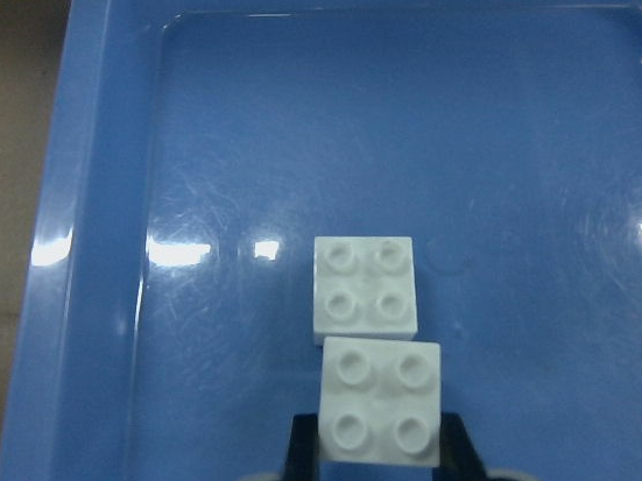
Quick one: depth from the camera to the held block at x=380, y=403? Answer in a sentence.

In camera coordinates, the held block at x=380, y=403 has a depth of 0.142 m.

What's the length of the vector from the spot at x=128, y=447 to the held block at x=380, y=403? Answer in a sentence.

A string stretched from the spot at x=128, y=447 to the held block at x=380, y=403 would measure 0.083 m.

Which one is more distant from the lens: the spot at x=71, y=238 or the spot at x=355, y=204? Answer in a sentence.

Between the spot at x=71, y=238 and the spot at x=355, y=204, the one lying at greater depth is the spot at x=355, y=204.

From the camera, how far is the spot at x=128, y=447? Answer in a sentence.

Looking through the camera, the spot at x=128, y=447 is about 0.169 m away.

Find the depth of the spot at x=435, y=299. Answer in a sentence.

From the lens, the spot at x=435, y=299 is about 0.186 m away.

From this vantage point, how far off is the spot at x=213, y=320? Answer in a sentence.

Along the camera's viewing axis, the spot at x=213, y=320 is 0.184 m out.

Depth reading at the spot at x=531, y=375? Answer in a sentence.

The z-distance from the camera to the spot at x=531, y=375 is 0.176 m.

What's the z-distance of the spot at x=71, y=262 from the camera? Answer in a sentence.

Measured from the camera, the spot at x=71, y=262 is 0.164 m away.

